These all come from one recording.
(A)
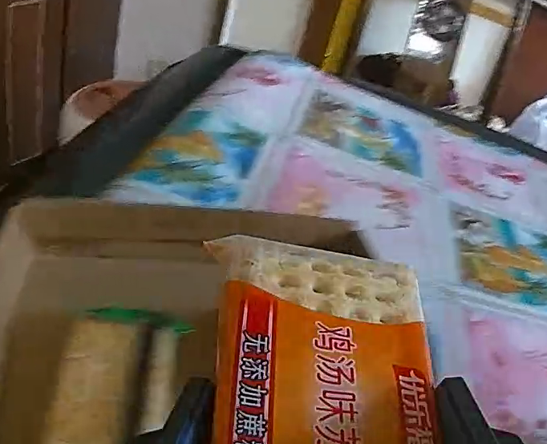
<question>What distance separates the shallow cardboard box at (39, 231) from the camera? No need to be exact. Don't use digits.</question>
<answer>ten inches</answer>
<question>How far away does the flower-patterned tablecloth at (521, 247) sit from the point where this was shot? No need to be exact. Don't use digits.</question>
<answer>sixteen inches</answer>
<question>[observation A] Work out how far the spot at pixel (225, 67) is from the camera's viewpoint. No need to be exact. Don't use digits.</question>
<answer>twenty-one inches</answer>
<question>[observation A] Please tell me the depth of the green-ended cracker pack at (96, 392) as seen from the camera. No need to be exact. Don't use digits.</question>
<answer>seven inches</answer>
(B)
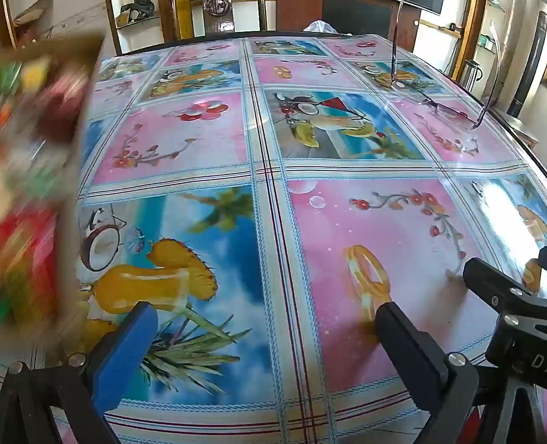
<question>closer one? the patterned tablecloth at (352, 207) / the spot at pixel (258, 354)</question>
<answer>the spot at pixel (258, 354)</answer>
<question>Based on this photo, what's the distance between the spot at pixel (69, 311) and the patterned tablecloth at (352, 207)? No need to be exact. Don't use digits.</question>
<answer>seven inches</answer>
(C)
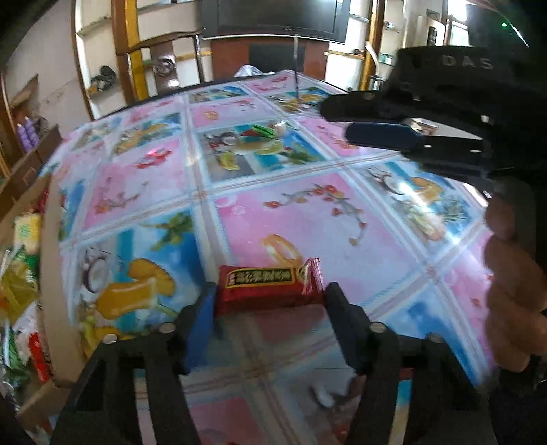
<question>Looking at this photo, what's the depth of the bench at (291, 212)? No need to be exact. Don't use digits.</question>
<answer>seven inches</answer>
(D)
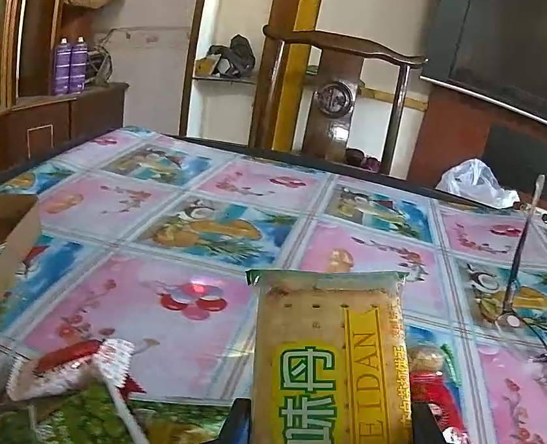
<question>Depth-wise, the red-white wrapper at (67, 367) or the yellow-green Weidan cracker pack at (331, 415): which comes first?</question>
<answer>the yellow-green Weidan cracker pack</answer>
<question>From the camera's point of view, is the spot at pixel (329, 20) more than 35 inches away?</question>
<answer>yes</answer>
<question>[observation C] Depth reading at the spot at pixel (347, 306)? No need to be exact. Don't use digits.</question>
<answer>four inches</answer>
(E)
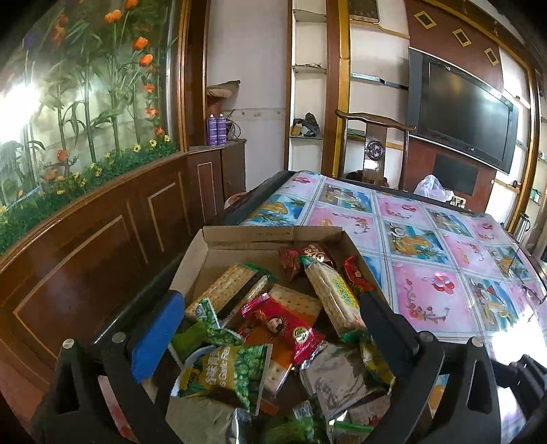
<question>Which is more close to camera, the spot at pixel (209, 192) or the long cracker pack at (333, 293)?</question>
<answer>the long cracker pack at (333, 293)</answer>
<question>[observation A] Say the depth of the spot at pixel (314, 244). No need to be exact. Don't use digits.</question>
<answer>twelve inches</answer>
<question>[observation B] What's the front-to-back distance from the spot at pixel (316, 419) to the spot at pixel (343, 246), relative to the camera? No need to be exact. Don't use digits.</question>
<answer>two inches</answer>
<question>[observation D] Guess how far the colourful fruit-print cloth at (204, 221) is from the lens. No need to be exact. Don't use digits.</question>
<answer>sixteen inches</answer>
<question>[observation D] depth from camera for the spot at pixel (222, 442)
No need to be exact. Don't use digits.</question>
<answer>three inches</answer>
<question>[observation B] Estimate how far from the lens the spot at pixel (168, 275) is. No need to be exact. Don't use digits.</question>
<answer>five inches</answer>
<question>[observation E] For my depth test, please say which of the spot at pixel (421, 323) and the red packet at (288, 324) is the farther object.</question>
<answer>the spot at pixel (421, 323)</answer>
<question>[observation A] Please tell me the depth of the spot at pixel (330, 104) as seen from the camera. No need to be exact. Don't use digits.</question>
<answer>twenty-one inches</answer>
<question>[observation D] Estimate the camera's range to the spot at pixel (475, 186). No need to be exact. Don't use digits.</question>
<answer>fifty-one inches</answer>
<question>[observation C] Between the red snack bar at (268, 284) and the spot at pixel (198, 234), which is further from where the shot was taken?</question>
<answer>the spot at pixel (198, 234)</answer>
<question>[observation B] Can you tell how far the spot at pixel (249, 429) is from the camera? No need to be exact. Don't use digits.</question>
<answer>three inches</answer>
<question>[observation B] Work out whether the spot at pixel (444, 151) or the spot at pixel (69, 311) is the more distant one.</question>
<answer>the spot at pixel (444, 151)</answer>
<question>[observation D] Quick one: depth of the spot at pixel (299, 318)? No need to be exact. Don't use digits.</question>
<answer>five inches</answer>
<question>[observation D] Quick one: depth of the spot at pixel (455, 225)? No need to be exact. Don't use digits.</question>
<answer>nineteen inches</answer>
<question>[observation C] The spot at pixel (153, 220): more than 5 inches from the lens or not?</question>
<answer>yes</answer>
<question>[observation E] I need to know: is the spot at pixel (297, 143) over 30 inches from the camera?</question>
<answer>yes</answer>
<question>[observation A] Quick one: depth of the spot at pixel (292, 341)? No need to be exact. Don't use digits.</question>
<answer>five inches</answer>
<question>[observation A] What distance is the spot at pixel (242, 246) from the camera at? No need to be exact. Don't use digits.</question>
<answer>five inches</answer>
